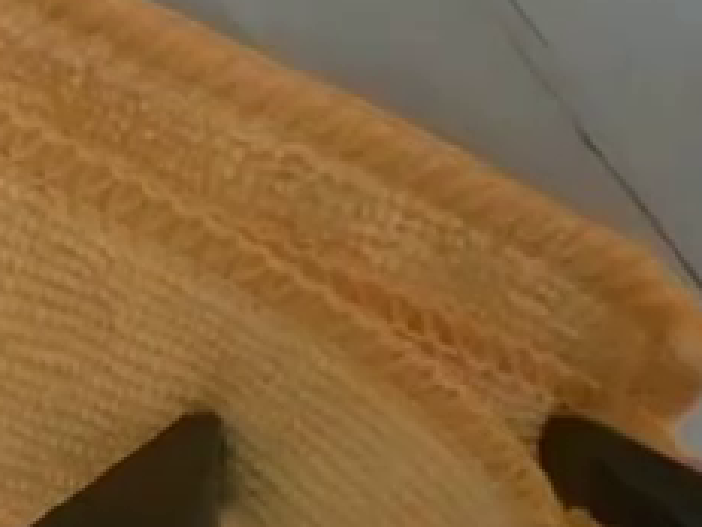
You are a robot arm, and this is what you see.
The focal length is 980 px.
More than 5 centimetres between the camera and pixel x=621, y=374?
Yes.

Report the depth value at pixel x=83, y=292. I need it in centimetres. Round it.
The camera is 10 centimetres from pixel x=83, y=292.

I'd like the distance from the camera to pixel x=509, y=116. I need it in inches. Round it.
Depth: 4 inches.

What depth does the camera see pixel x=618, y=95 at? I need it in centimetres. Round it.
Pixel x=618, y=95 sits about 10 centimetres away.

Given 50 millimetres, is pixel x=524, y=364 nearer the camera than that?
No.

